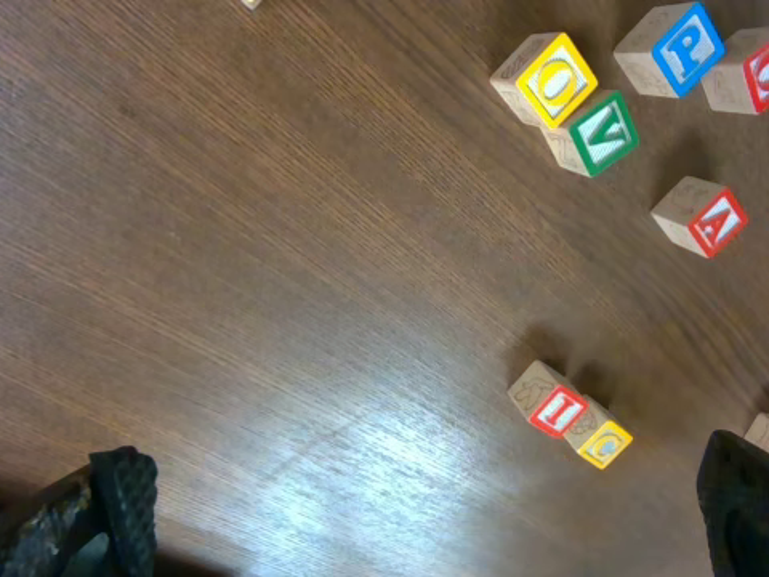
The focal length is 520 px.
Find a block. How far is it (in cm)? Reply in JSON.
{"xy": [700, 215], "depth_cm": 27.9}
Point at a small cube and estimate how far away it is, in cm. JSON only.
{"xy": [672, 48], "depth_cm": 23.7}
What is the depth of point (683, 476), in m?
0.413
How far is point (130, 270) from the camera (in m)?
0.248
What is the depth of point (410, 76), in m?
0.244
